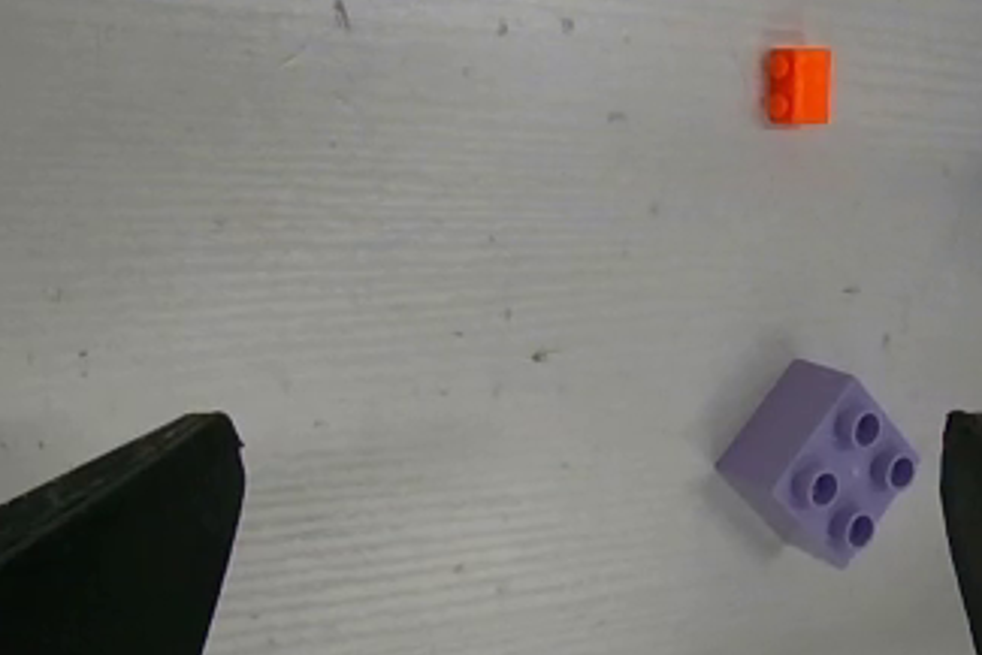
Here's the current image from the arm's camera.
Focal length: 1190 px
Reading the image line by line, starting at the top like a page of text, which of the purple brick @ x=817, y=460 or the small orange brick @ x=796, y=67 comes later? Format: JSON
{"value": "the purple brick"}

With y measured upward from the image's bottom edge, is the y of the purple brick @ x=817, y=460 greater than the y of the small orange brick @ x=796, y=67? Format: JSON
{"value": "no"}

